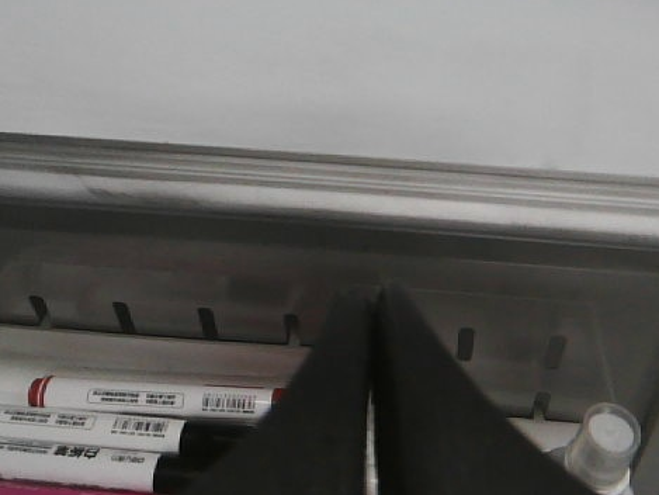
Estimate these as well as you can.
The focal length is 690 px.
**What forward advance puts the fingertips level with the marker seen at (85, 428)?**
14.5 centimeters

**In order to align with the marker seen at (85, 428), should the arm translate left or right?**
left

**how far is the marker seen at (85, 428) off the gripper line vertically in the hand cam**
15.0 centimeters down

